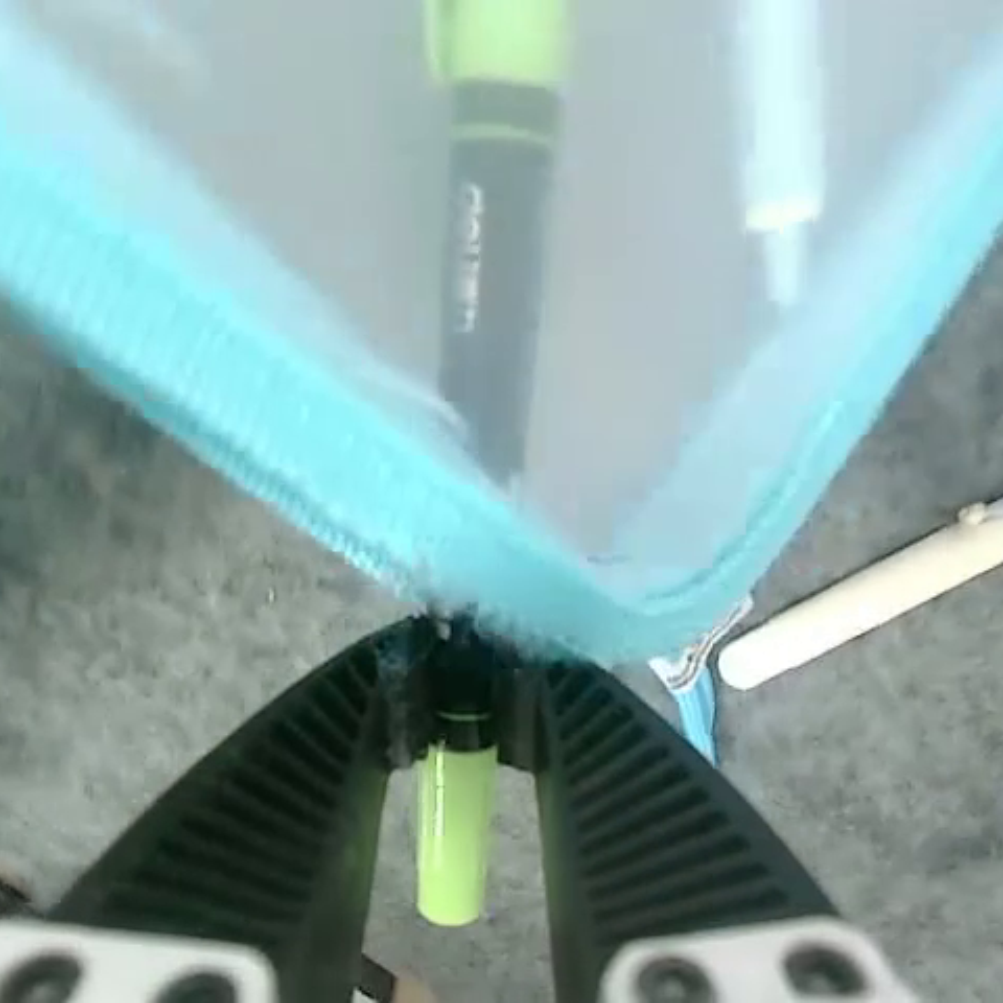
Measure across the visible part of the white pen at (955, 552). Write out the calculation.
Actual size ≈ 1.3 cm
Edge pixels: (942, 526), (970, 580)
Size in the image = √((970 − 942)² + (580 − 526)²) = 61 px
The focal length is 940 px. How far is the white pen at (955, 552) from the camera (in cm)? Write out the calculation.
Depth = focal length × actual size ÷ size in the image = 940 × 1.3 ÷ 61 = 20.0 cm
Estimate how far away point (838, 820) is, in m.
0.244
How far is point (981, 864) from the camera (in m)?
0.249
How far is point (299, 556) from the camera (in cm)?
21.3
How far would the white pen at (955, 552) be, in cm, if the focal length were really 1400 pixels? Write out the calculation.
Depth = focal length × actual size ÷ size in the image = 1400 × 1.3 ÷ 61 = 29.8 cm
